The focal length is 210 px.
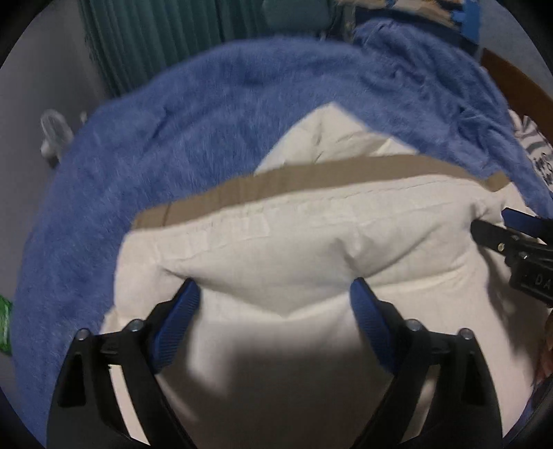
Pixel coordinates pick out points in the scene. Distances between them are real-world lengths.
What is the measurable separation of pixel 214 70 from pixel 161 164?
291 millimetres

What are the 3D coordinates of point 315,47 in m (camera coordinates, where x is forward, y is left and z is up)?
(0.400, -0.102, 0.464)

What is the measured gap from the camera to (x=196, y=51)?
1227mm

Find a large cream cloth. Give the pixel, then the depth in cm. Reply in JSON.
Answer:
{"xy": [311, 241], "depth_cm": 10.2}

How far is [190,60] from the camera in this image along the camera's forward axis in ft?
1.318

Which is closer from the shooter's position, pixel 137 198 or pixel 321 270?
pixel 321 270

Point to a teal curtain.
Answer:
(166, 35)

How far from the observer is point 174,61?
1.245m

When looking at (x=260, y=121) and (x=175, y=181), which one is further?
(x=260, y=121)

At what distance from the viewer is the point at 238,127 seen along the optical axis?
29.4cm

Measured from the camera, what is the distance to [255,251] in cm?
10.6

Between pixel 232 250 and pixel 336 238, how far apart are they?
2.09 inches

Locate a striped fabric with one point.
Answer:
(532, 148)

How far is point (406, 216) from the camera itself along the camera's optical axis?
9.9 centimetres

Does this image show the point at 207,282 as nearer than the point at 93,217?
Yes

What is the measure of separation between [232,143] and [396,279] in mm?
260

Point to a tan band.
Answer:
[311,174]

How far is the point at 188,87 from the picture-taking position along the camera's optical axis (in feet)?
1.218

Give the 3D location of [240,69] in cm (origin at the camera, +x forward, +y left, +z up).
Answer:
(37.9, 7.8, 34.9)

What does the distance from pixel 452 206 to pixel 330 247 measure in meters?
0.088

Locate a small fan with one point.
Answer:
(52,131)

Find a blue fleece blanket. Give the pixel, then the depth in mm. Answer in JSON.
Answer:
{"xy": [172, 137], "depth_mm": 313}

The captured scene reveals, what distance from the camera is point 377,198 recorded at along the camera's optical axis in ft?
0.339
